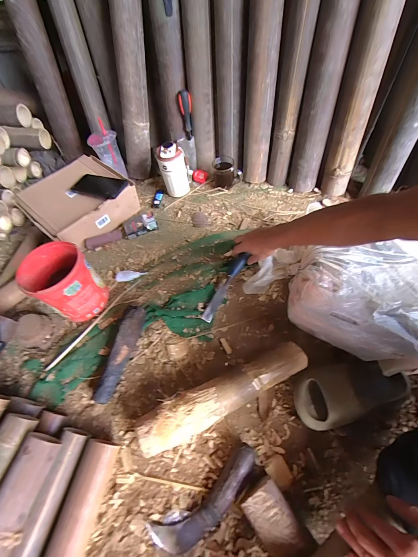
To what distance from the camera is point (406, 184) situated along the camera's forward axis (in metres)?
0.77

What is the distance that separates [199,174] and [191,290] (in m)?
0.44

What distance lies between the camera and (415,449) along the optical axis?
41.8 cm

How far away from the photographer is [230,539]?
1.473 feet

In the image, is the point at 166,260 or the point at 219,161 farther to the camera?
the point at 219,161

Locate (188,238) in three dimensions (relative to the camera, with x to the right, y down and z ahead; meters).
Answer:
(-0.061, -0.121, 0.795)

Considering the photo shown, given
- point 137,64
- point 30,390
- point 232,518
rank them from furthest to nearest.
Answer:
point 137,64
point 30,390
point 232,518

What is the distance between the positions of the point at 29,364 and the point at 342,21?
1.03 metres

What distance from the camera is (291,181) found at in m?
0.84

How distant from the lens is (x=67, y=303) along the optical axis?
23.35 inches

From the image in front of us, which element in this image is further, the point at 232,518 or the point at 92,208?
the point at 92,208

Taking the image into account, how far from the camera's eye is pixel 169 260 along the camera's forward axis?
29.09 inches

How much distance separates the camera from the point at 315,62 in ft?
2.00

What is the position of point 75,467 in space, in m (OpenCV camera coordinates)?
(-0.244, 0.343, 0.479)

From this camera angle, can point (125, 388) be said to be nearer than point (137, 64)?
Yes

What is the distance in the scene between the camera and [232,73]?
68.5cm

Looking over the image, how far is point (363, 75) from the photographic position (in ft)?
2.01

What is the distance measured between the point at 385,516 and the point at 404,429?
19.9 centimetres

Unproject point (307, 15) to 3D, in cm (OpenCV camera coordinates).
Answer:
(22.0, -58.8, 58.8)

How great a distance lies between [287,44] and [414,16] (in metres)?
0.26

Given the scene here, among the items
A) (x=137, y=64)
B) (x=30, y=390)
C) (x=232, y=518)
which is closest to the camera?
(x=232, y=518)

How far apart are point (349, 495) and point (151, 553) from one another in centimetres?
35.9

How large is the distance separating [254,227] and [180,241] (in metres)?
0.23
